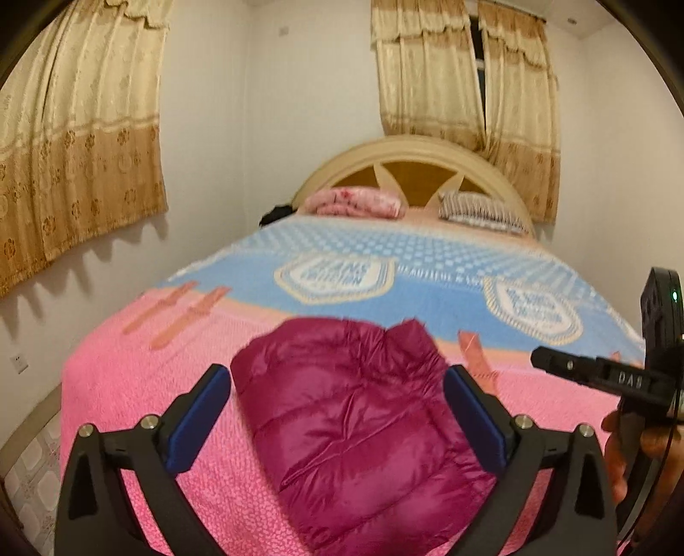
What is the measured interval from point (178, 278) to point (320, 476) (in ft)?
2.26

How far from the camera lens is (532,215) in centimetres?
150.1

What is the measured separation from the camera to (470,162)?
1.50m

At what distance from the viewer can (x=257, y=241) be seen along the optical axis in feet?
3.09

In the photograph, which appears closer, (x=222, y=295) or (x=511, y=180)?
(x=222, y=295)

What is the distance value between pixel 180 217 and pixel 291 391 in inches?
63.26

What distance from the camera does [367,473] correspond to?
0.18 metres

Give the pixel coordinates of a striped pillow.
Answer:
[479, 212]

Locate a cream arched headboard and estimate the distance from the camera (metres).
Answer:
[411, 158], 1.618 metres

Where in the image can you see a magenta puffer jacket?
[351,411]

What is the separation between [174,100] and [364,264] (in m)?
1.56

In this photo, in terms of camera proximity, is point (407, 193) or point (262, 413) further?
point (407, 193)

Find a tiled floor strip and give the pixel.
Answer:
(30, 471)

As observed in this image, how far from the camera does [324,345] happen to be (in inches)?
12.26

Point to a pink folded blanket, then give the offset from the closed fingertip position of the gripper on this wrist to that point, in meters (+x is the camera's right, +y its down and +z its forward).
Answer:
[355, 201], offset (0.115, -0.518, 1.230)

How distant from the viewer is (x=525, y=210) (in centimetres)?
149.1

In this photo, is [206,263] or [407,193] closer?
[206,263]

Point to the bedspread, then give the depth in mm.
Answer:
(128, 385), 311 mm

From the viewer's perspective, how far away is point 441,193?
164.1cm

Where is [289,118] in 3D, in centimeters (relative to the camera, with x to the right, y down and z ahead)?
(-35.3, -136.1, 172.6)

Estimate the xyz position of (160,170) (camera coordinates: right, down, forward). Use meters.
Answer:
(-0.982, -0.681, 1.118)

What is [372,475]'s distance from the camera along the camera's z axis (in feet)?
0.57

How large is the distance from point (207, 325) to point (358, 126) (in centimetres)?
180.3
